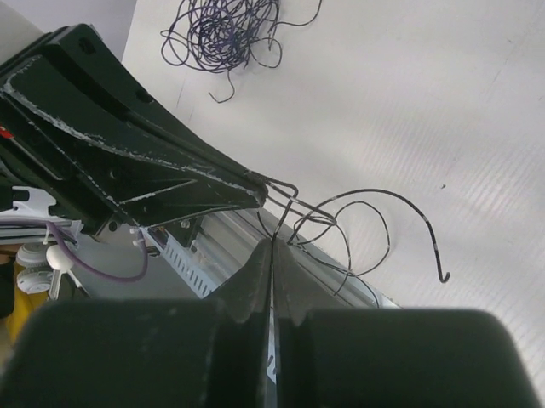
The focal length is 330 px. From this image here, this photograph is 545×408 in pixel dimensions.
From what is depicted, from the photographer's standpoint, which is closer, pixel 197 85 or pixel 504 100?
pixel 504 100

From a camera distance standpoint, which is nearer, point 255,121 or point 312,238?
point 312,238

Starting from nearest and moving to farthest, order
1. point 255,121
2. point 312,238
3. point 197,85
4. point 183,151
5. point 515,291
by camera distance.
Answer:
point 183,151
point 515,291
point 312,238
point 255,121
point 197,85

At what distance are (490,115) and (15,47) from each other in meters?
0.299

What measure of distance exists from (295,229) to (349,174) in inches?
3.37

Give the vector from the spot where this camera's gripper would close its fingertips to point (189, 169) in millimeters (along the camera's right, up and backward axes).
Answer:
(-40, 37, -13)

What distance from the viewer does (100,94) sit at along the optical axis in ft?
0.516

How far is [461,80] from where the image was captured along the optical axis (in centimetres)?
26.2

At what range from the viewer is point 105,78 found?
0.514 ft

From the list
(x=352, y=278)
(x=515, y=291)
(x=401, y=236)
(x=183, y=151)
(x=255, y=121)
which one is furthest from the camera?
(x=255, y=121)

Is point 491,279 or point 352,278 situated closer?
point 491,279

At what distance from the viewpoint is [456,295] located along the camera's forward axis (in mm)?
265

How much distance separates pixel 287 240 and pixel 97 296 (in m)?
0.499

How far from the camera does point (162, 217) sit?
0.195 metres

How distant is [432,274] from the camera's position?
27.7cm

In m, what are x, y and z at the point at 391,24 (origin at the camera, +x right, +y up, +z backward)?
(0.106, 0.167, -0.297)

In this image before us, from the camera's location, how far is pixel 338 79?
33.0 cm

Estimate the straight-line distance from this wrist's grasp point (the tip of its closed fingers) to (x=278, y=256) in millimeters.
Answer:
33

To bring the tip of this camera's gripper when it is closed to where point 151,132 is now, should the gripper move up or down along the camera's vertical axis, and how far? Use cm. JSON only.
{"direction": "up", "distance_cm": 5.5}

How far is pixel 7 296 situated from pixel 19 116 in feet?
10.493

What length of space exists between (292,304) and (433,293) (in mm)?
244

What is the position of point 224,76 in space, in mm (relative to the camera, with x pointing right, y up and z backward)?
(-64, 173, -434)

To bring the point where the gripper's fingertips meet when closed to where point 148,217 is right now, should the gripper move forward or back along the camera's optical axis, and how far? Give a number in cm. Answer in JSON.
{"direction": "forward", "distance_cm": 4.5}

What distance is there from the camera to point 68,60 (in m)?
0.148

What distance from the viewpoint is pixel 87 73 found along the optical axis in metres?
0.151

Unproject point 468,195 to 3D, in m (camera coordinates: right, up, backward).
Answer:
(0.154, 0.011, -0.260)

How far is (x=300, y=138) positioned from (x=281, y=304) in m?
0.300
